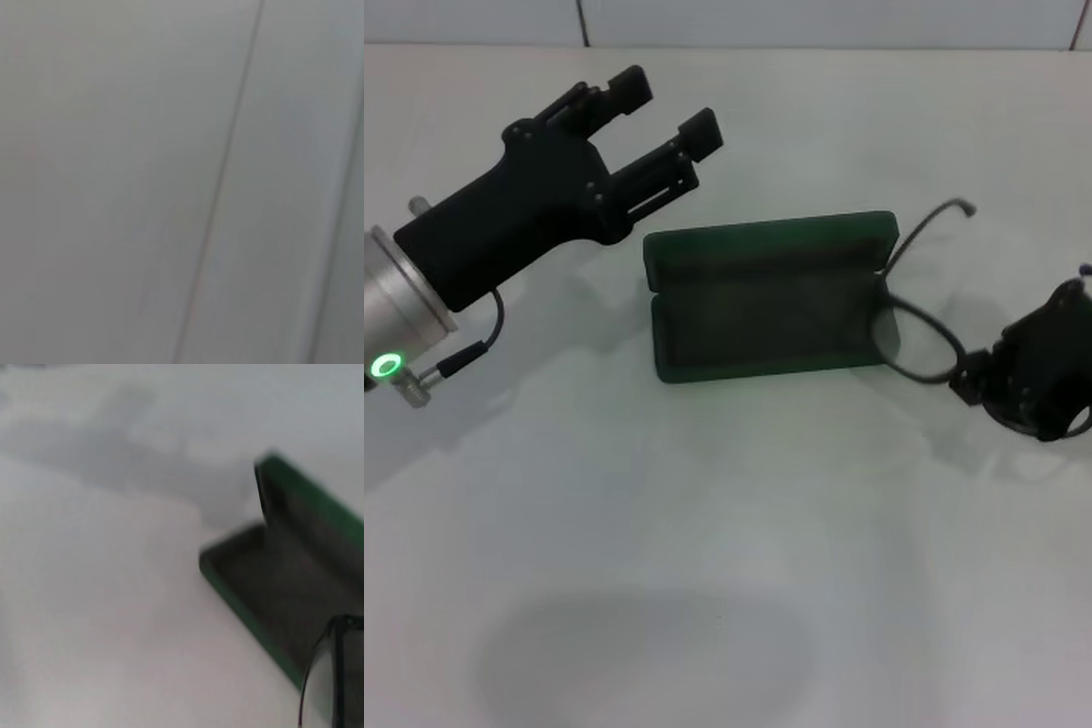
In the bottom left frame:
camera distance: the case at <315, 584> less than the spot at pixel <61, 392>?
Yes.
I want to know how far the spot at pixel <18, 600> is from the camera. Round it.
30 cm.
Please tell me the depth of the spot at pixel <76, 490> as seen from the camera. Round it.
36 cm.
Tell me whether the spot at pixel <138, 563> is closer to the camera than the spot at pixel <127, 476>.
Yes.
